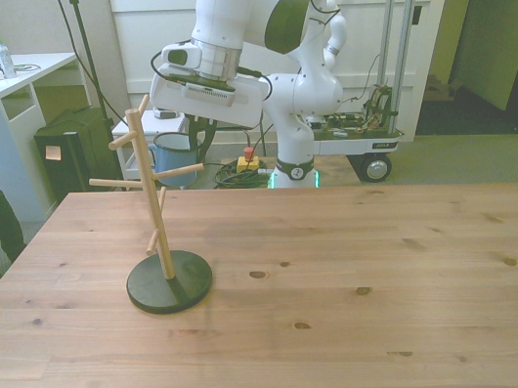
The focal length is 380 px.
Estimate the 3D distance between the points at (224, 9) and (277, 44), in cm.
12.4
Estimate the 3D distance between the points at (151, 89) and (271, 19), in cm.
23.3
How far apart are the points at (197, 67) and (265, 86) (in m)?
0.12
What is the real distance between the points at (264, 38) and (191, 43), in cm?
13.2
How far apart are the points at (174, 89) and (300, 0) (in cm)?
25.7
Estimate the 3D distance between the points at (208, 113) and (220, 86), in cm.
5.3
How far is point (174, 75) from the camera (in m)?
0.64
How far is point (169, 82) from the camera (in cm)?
65.2
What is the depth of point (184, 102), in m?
0.67
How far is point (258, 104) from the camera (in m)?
0.67
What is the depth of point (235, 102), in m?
0.67
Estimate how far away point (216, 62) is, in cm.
60.8
